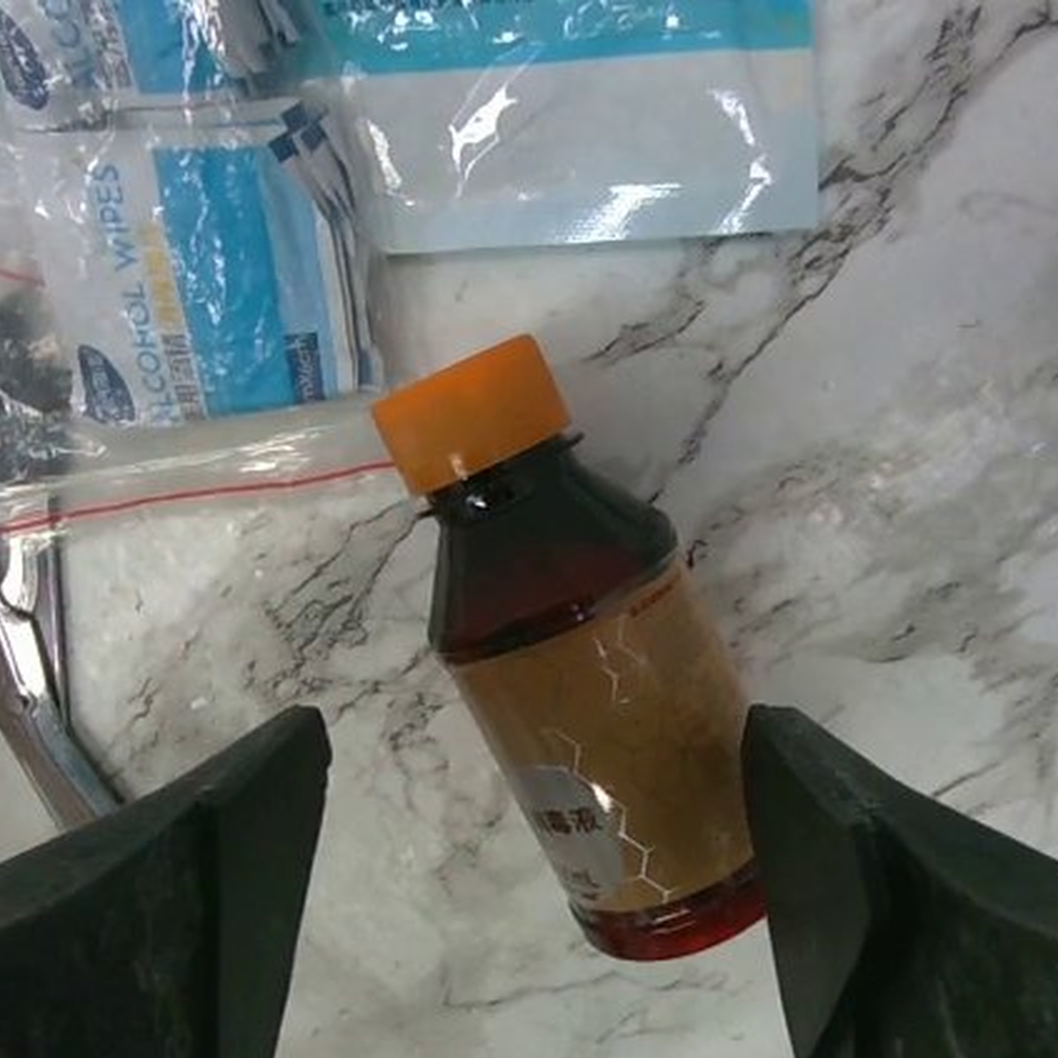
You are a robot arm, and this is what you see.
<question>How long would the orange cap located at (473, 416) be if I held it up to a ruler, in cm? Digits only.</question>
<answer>2.6</answer>
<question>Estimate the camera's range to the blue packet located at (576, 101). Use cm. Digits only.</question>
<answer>15.5</answer>
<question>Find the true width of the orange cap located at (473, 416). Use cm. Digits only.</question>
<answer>1.5</answer>
